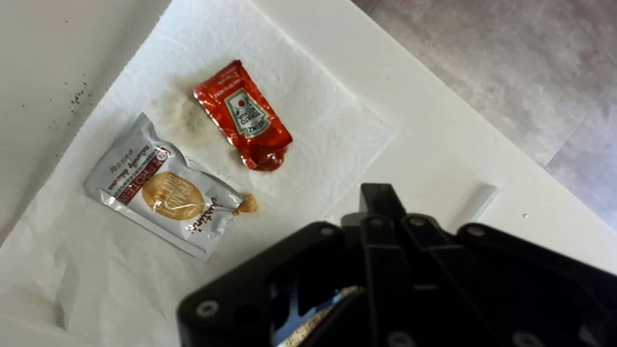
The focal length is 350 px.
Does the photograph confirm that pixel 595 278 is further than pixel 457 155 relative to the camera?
No

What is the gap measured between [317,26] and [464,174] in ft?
0.57

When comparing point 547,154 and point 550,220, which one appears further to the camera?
point 547,154

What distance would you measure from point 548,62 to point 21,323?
1.45 metres

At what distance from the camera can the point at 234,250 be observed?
0.943ft

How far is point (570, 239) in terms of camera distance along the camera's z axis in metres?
0.35

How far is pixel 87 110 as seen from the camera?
9.37 inches

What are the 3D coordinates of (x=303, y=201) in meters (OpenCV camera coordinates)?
(-0.006, 0.021, 0.284)

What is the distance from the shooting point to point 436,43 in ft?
3.62

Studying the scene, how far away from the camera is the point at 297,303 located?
11.6 cm

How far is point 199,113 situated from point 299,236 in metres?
0.16

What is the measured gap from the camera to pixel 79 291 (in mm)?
270

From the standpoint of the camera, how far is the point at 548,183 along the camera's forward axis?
1.074 ft

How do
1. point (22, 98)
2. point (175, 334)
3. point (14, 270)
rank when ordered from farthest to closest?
point (14, 270)
point (22, 98)
point (175, 334)

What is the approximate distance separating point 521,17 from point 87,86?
128.6cm

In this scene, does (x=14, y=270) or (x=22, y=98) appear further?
(x=14, y=270)

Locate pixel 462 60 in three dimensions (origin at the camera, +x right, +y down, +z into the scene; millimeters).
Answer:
(485, -365, 1135)

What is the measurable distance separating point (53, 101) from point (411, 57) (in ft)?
0.82

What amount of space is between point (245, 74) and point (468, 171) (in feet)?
0.67

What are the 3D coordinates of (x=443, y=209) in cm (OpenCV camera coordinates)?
(11.8, 3.1, 31.4)

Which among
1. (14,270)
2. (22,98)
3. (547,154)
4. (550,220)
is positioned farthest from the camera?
(547,154)

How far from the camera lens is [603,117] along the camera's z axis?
1290mm

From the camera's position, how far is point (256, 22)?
23.6 cm
